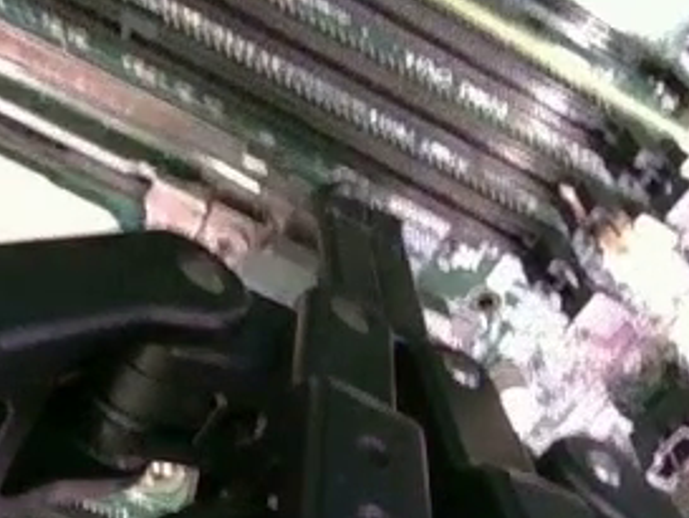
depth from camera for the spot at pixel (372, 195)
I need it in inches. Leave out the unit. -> 6.3
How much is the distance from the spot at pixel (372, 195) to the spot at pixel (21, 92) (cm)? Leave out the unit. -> 5.6
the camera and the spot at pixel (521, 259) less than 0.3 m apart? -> Yes
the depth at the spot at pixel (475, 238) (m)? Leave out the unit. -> 0.164
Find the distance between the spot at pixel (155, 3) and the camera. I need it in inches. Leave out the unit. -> 5.5
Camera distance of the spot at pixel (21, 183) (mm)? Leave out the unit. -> 148
